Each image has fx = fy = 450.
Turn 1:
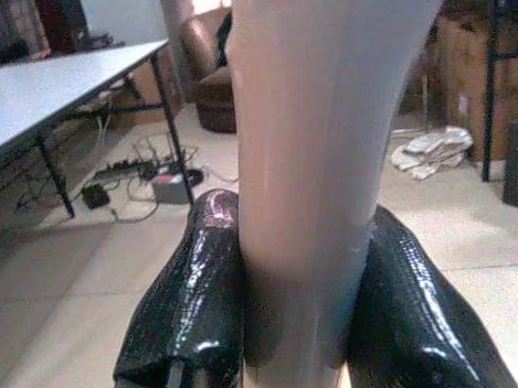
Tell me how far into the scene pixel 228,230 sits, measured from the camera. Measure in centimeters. 7.6 centimeters
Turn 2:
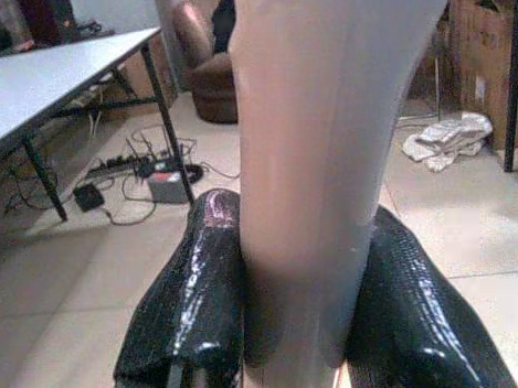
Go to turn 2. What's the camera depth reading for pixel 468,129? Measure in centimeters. 154.3 centimeters
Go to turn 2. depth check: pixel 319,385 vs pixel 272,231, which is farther Pixel 319,385
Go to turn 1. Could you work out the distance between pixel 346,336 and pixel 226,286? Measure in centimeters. 2.6 centimeters
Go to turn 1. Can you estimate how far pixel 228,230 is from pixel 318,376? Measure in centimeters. 3.2 centimeters
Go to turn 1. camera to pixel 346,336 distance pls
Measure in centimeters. 7.9 centimeters
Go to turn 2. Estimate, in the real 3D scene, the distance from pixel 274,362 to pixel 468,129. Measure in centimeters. 165.0 centimeters
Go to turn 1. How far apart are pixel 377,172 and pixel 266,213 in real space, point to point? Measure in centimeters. 1.6 centimeters
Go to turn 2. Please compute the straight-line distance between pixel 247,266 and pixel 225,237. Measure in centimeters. 0.6 centimeters
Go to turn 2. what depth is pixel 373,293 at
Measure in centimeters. 7.2 centimeters
